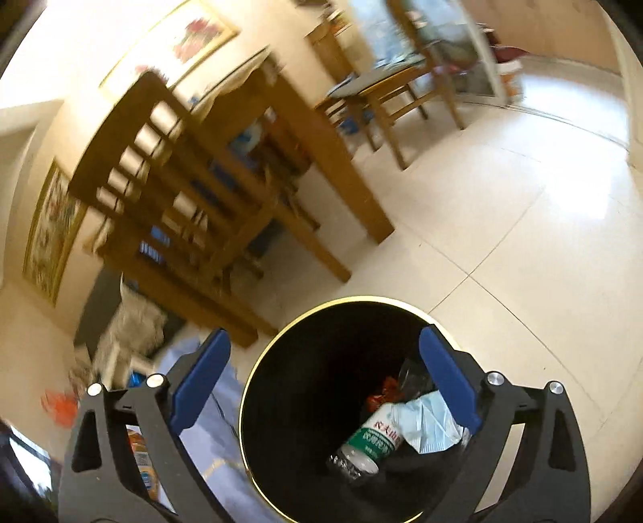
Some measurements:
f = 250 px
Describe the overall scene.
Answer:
The tilted view shows a home dining area with a wooden table, slatted wooden chairs and framed pictures on pale walls. In the foreground, a dark gripper with blue pads is held over a round black bin containing a few discarded items. Shiny pale tiles cover the floor.
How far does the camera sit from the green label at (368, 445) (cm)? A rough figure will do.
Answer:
24 centimetres
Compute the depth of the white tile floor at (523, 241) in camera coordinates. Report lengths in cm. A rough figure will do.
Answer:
55 centimetres
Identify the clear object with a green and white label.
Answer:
It is a plastic bottle.
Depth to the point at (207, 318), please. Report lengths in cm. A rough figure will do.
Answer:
85 centimetres
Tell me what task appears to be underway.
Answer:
The gripper seems to be putting trash into a bin.
